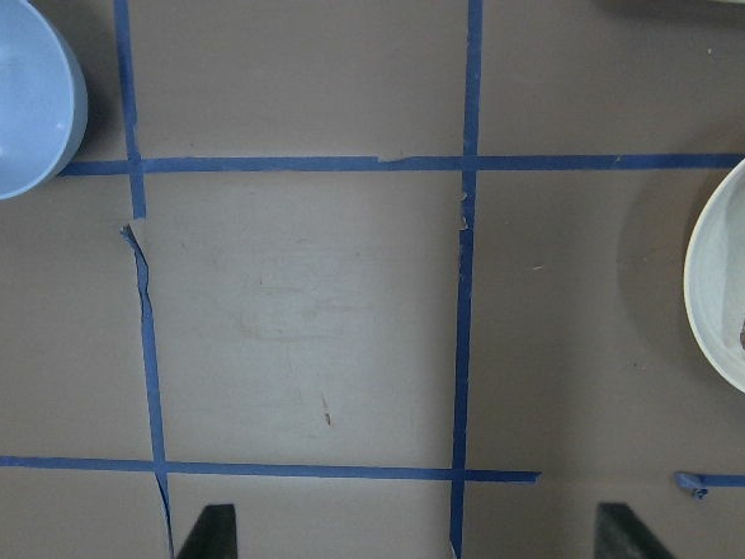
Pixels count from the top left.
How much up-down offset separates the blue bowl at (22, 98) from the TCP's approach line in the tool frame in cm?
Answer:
17.5 cm up.
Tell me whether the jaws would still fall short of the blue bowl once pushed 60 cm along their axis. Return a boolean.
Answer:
False
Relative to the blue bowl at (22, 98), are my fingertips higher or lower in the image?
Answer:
Lower.
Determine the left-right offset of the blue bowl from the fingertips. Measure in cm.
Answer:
25.6 cm to the left.
